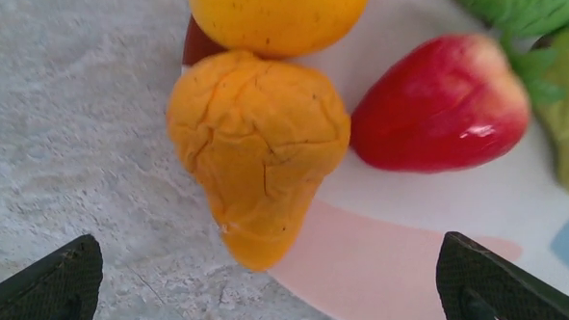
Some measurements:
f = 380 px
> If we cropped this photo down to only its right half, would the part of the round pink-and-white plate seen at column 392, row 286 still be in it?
Yes.
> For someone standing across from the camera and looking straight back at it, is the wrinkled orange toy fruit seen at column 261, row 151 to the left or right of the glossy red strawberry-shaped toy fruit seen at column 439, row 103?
Right.
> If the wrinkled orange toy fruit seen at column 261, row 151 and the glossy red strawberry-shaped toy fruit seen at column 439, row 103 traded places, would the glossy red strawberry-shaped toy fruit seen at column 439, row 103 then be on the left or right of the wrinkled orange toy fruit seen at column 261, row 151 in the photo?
Left.
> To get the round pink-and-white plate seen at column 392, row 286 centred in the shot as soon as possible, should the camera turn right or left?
Right.
